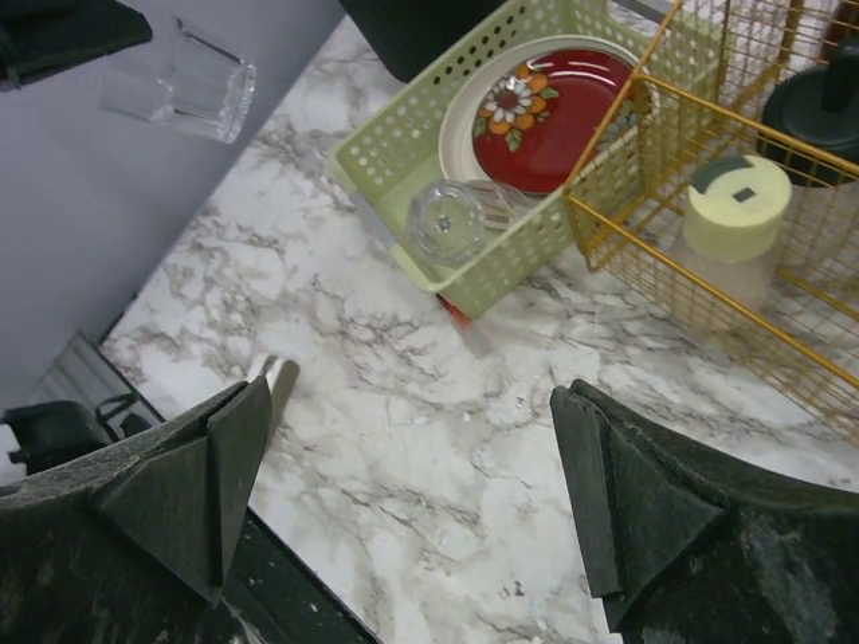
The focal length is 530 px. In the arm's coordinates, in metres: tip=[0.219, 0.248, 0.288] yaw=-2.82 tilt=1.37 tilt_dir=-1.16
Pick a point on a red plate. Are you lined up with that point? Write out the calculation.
Red plate: at (538, 117)
Going straight down, the gripper lands at: (578, 517)
Error right in the image ≈ 0.017 m, after correcting for the viewing angle (in raw pixels, the point is left of the landing spot)
Error up in the image ≈ 0.358 m
Image right, in the arm's axes = (cos(yaw), sin(yaw)) = (cos(-2.82), sin(-2.82)) = (-0.949, -0.316)
Image up, in the arm's axes = (-sin(yaw), cos(yaw)) = (0.316, -0.949)
Move = error right × image right + error up × image up = 0.017 × (-0.949, -0.316) + 0.358 × (0.316, -0.949) = (0.097, -0.345) m
New position = tip + move = (0.219, 0.248) + (0.097, -0.345) = (0.316, -0.097) m
Length of the move = √(0.097² + (-0.345)²) = 0.358 m
Lined up (within 0.02 m)? 0.358 ≥ 0.02, so no
